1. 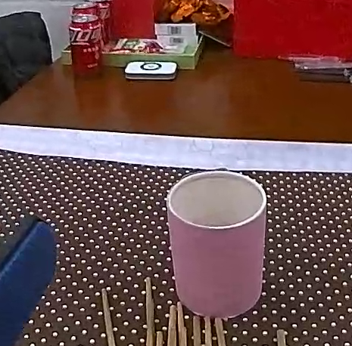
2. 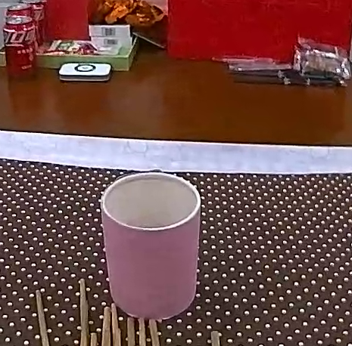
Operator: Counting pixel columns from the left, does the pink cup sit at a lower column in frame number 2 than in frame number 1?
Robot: yes
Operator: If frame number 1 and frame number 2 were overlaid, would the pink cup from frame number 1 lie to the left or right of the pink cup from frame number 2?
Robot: right
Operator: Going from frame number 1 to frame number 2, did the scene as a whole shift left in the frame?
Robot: yes
